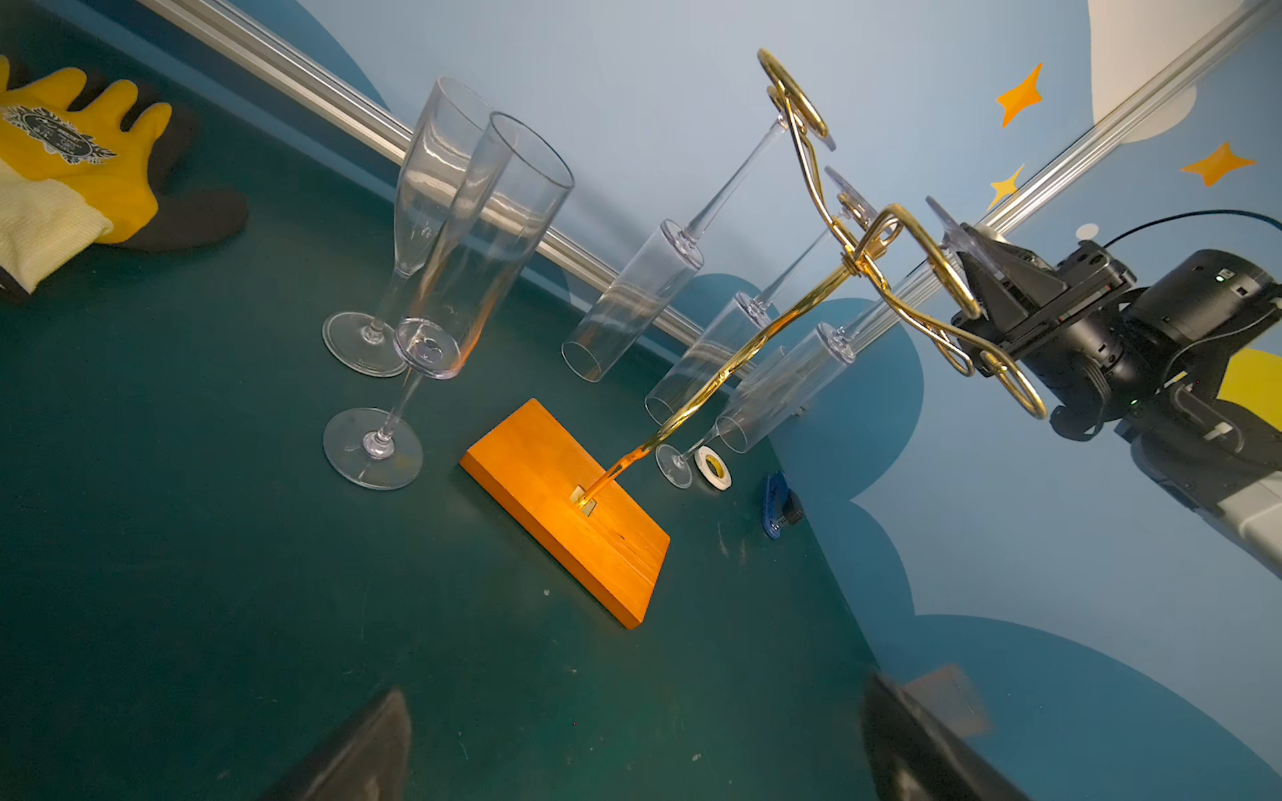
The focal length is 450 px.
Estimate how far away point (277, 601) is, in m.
0.252
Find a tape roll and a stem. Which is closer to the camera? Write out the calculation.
Tape roll: pixel (714, 468), depth: about 70.2 cm
Stem: pixel (763, 145), depth: about 57.2 cm
Depths: 57.2 < 70.2
Answer: stem
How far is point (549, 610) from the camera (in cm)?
36.7
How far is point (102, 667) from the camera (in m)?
0.197
